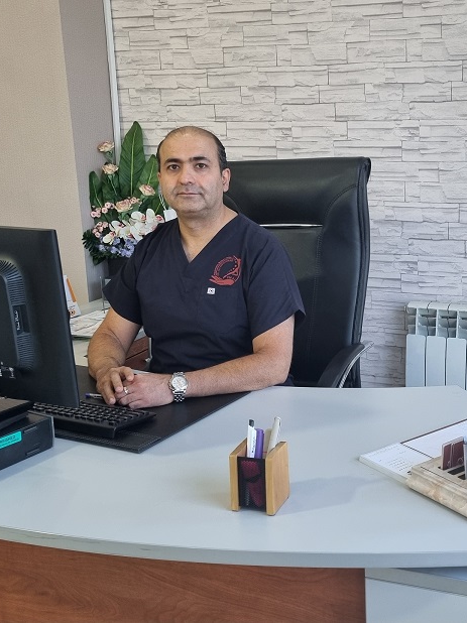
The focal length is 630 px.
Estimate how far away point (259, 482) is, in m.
0.94
